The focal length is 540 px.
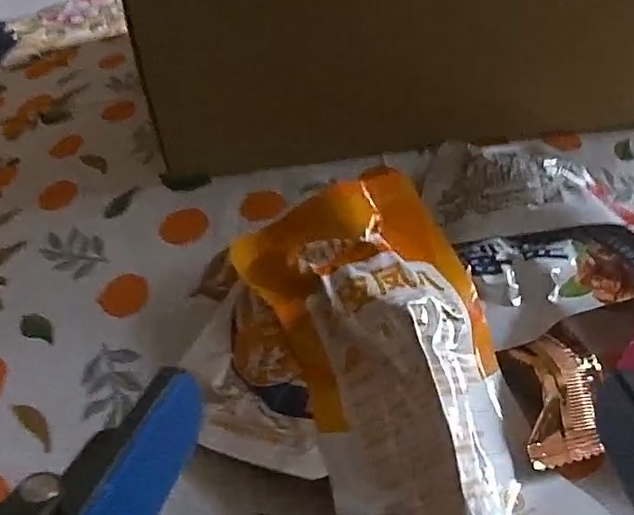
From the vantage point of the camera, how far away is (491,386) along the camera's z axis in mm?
142

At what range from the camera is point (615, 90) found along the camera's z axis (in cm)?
22.6

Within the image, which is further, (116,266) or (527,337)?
(116,266)

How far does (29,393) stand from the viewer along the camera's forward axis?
0.562 ft

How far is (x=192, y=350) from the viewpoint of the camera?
180 mm

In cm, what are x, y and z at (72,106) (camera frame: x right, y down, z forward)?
(-15.2, -8.8, 29.7)

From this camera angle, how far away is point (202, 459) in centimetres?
15.4

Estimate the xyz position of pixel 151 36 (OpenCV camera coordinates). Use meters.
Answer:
(-0.063, -0.080, 0.182)

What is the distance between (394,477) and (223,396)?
63 millimetres

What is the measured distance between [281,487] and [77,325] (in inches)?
3.90

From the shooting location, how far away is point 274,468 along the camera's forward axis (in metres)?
0.142

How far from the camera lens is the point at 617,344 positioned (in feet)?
0.487

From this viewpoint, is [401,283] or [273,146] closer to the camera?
[401,283]

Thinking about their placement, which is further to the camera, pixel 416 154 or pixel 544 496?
pixel 416 154

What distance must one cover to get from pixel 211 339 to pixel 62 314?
0.212ft

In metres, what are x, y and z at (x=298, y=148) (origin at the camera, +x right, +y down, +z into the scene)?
(-0.008, -0.047, 0.233)

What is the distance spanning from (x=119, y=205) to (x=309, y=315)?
0.399 ft

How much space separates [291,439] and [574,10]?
197mm

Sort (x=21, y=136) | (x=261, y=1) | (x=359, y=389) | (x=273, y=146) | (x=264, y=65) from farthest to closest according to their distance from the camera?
(x=21, y=136) → (x=273, y=146) → (x=264, y=65) → (x=261, y=1) → (x=359, y=389)

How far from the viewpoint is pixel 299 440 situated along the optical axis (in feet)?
0.482

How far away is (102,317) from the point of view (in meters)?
0.192

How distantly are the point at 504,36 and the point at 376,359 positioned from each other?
14.3 centimetres

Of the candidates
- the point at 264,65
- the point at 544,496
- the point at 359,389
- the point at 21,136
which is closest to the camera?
the point at 544,496
